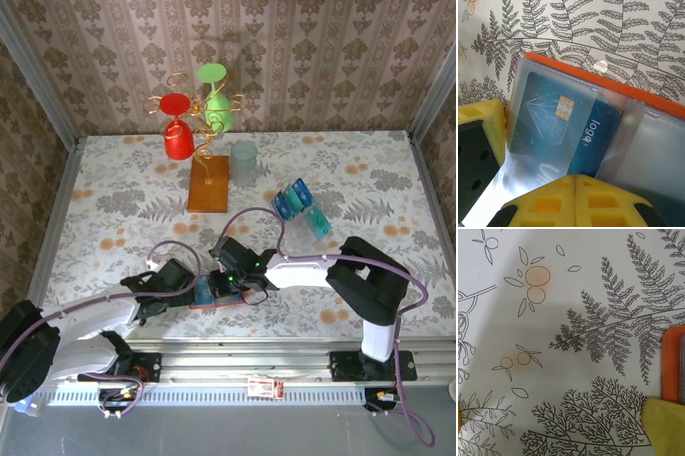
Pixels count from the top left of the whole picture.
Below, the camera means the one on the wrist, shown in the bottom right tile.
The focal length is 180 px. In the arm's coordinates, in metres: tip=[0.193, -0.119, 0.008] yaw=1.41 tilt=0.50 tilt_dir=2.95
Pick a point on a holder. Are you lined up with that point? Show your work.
Holder: at (671, 366)
Spot straight below the gripper: (551, 409)
Gap right in the image ≈ 0.060 m
Gap up in the image ≈ 0.021 m
Image right, in the arm's axes = (cos(yaw), sin(yaw)) = (cos(1.41), sin(1.41)) = (0.160, 0.987)
Image up, in the arm's axes = (-sin(yaw), cos(yaw)) = (-0.987, 0.160)
Move = gap right × image right + gap up × image up = 0.060 × (0.160, 0.987) + 0.021 × (-0.987, 0.160) = (-0.011, 0.063) m
Target = tip + move = (0.193, -0.119) + (-0.011, 0.063) = (0.182, -0.056) m
Distance to move = √((-0.011)² + 0.063²) = 0.064 m
Lined up (within 0.02 m)? 0.064 ≥ 0.02, so no
